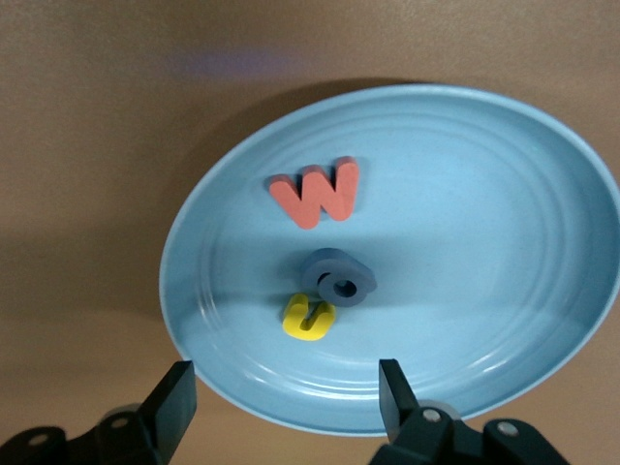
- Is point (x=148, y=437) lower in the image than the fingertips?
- yes
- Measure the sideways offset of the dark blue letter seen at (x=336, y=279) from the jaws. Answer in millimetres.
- 22 millimetres to the right
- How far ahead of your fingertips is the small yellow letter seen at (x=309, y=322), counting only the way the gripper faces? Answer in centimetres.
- 2.9 centimetres
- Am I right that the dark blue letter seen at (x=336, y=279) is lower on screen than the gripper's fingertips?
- no
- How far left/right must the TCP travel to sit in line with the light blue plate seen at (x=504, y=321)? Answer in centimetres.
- 11.2 centimetres to the right
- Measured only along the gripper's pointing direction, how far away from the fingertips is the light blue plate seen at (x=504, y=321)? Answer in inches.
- 1.2 inches
